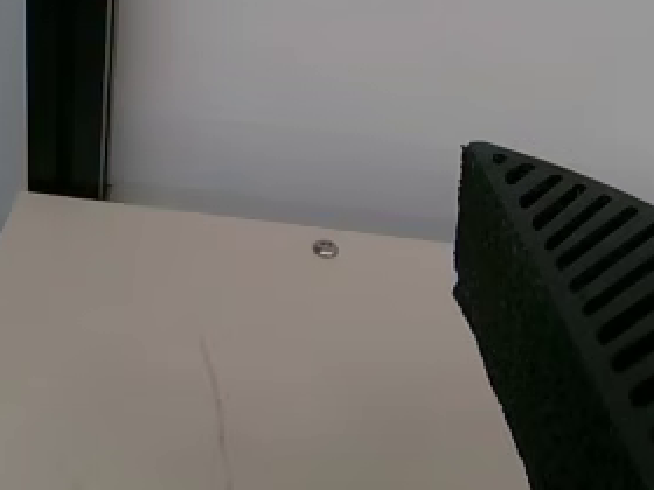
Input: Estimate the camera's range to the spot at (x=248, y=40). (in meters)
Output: 0.492
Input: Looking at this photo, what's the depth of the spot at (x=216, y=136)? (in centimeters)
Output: 52.6
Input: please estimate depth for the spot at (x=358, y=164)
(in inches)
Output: 21.4
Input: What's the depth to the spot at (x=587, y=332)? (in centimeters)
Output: 9.4
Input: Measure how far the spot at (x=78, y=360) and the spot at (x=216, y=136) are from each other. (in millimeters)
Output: 172
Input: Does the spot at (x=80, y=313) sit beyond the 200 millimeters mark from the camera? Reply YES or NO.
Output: YES
